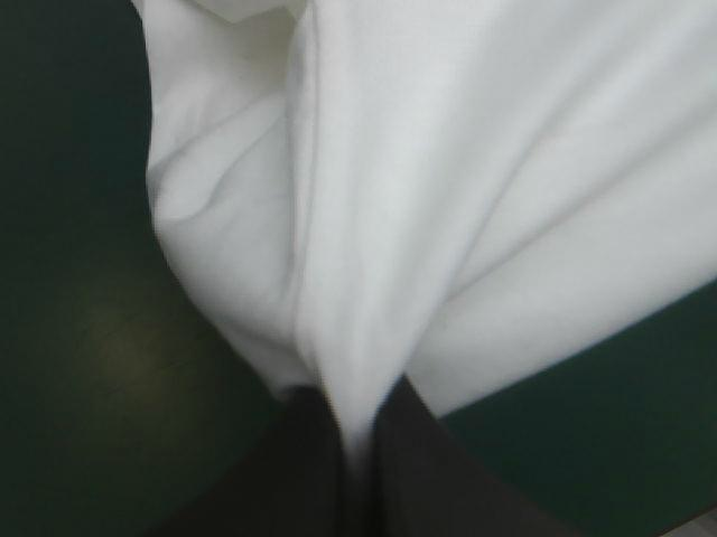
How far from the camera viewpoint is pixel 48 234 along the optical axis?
0.22 m

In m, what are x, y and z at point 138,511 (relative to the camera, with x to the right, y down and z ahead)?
(-0.091, 0.114, 0.236)

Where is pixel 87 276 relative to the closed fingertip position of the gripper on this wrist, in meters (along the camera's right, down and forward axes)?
(-0.109, -0.017, 0.106)

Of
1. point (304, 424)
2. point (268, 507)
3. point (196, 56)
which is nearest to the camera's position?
point (268, 507)

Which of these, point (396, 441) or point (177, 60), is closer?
point (396, 441)

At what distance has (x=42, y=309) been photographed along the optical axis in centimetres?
22.6

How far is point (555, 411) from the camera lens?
0.792 ft

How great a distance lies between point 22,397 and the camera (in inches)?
9.01

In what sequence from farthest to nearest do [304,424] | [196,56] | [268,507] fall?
[196,56]
[304,424]
[268,507]

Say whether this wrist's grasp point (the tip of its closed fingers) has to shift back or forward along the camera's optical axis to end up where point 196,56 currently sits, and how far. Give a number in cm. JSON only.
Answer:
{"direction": "forward", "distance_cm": 9.1}

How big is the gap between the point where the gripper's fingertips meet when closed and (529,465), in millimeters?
158

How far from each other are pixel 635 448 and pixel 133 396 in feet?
0.71

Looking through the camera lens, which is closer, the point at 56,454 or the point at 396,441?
the point at 396,441

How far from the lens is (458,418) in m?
0.24

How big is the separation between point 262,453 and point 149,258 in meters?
0.17

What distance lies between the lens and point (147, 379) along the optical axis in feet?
0.76

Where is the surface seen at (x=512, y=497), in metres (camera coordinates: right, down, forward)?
(0.019, 0.030, 0.066)

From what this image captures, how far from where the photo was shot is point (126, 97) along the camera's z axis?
21.9cm

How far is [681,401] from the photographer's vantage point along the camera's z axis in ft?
0.80

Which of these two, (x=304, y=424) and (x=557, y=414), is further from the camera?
(x=557, y=414)

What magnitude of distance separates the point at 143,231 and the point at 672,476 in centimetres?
25.0

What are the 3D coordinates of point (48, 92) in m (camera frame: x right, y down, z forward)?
(-0.118, -0.058, 0.217)

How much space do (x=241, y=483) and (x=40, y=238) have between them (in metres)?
0.19

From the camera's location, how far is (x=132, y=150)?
0.22m

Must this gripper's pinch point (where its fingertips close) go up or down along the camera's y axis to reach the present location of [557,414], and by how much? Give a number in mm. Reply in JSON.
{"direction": "down", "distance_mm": 44}

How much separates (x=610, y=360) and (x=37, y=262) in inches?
9.52

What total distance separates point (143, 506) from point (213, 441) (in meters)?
0.04
